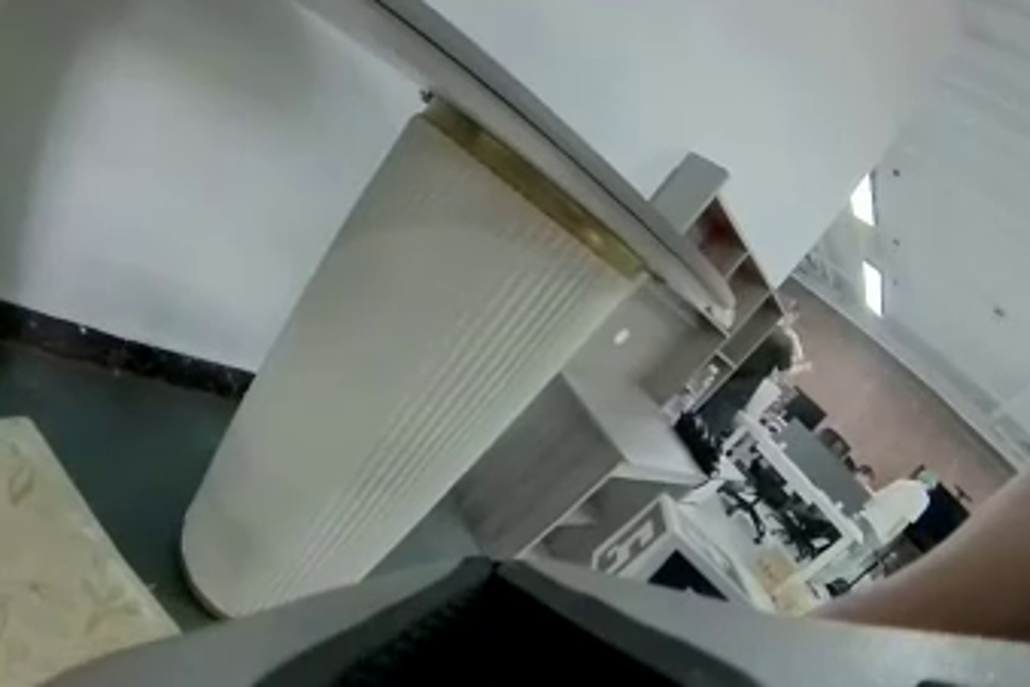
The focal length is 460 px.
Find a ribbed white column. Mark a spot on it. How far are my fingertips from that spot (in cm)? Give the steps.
Where the fingertips would meet: at (529, 554), depth ≈ 11.0 cm
Ribbed white column: at (451, 299), depth ≈ 40.7 cm
Ahead = object depth - fingertip depth = 40.7 - 11.0 = 29.7 cm
Right of the fingertips ≈ -5.0 cm
Down from the fingertips ≈ -9.3 cm
Total distance = √(ahead² + right² + down²) = √(29.7² + (-5.0)² + (-9.3)²) = 31.5 cm
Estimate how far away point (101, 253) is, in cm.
60.6
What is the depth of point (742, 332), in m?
1.586
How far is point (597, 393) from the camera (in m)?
1.127
